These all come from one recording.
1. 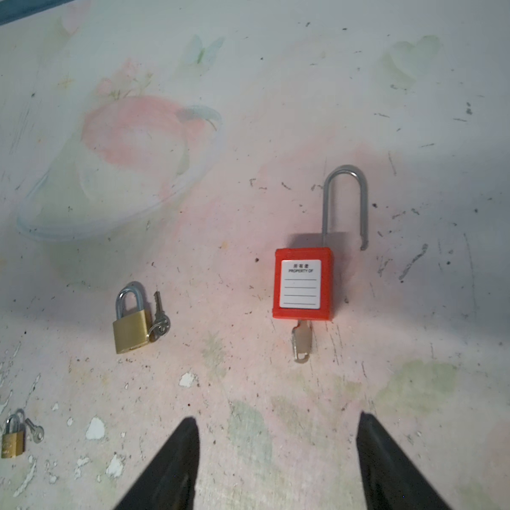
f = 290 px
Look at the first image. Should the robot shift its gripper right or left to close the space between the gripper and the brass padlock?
left
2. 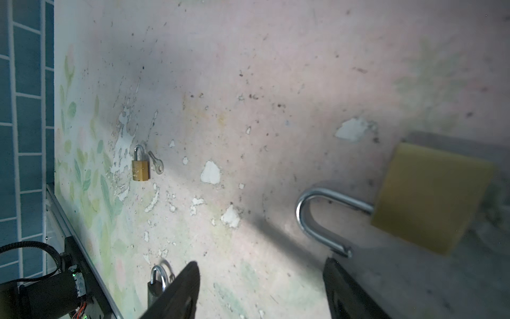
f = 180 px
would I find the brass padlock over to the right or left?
left
